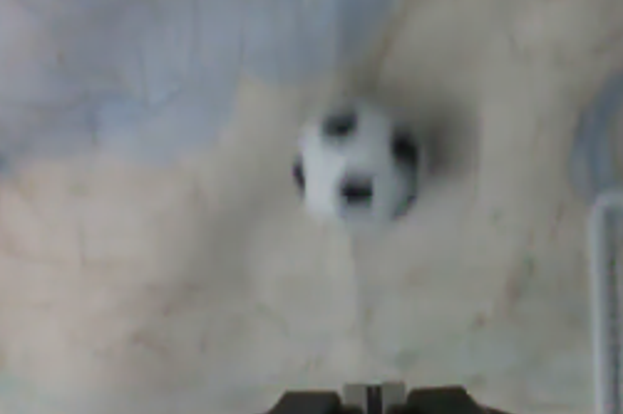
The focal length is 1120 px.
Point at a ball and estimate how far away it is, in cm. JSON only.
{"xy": [363, 154], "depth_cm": 30.7}
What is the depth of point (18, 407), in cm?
32.4
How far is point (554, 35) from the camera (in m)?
0.302
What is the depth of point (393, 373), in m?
0.319
